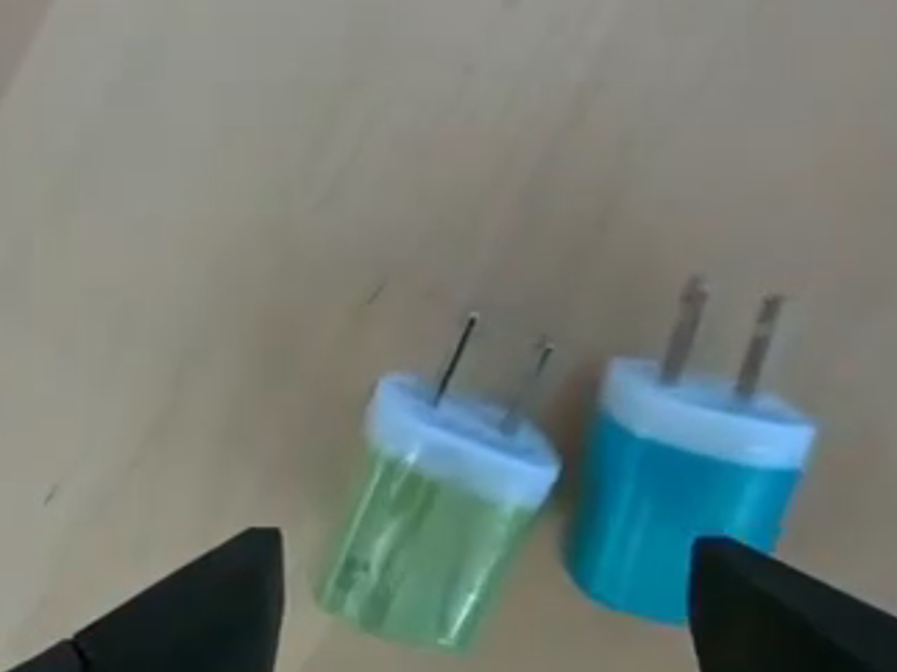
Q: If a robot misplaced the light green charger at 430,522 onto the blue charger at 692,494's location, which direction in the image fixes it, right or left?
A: left
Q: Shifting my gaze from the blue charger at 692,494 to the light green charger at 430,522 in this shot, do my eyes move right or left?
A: left
